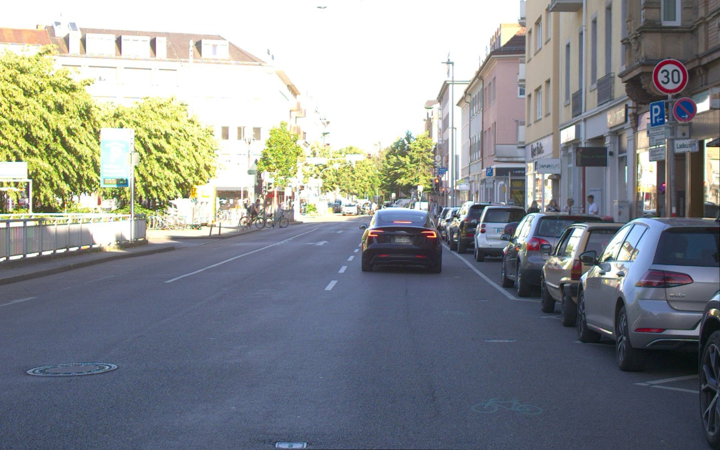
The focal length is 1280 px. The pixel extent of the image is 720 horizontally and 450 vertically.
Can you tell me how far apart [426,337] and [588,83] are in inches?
1327

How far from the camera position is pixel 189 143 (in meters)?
68.8

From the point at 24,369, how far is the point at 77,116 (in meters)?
45.1

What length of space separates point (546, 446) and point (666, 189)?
24736mm

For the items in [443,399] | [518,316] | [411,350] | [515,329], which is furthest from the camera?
[518,316]

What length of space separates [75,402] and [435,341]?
5.40m

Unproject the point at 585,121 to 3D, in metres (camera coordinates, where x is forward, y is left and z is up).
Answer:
(47.39, -8.41, 3.64)

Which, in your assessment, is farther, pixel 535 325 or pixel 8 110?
pixel 8 110

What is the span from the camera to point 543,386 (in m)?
10.6

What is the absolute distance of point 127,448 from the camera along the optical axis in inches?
307

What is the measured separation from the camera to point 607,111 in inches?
1654

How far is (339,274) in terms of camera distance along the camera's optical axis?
2605 cm

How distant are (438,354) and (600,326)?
7.19ft

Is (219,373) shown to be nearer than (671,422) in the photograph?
No

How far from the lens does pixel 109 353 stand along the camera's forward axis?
12.5 meters

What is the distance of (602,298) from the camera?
13.9 metres

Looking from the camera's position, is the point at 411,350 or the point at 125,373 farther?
the point at 411,350

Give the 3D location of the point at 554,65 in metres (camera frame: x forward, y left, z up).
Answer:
(57.63, -8.81, 6.93)

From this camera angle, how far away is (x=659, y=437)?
8.45m

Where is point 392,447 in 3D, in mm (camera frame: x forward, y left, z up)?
(7934, -213, -1390)

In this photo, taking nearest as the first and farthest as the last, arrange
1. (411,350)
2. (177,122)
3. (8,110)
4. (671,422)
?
(671,422), (411,350), (8,110), (177,122)

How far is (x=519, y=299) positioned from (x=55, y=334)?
336 inches

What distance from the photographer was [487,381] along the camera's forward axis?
35.9 ft
